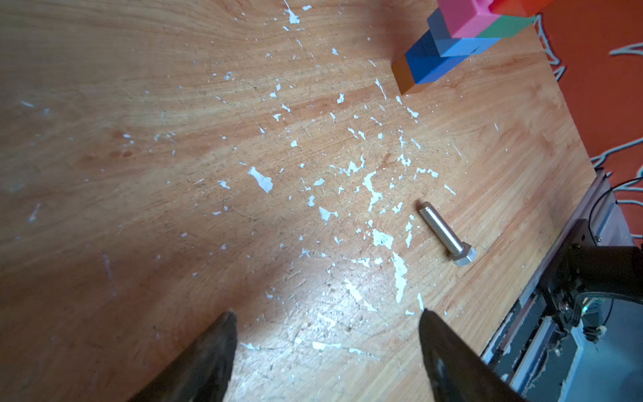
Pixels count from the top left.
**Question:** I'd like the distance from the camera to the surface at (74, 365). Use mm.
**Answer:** 106 mm.

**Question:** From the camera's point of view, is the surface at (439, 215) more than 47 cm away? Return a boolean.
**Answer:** False

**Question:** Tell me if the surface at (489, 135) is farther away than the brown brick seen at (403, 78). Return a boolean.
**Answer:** True

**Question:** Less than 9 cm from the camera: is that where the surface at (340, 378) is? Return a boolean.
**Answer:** False

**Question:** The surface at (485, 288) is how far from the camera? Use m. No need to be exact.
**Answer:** 0.25 m.

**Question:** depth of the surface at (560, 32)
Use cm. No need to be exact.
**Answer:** 47 cm.

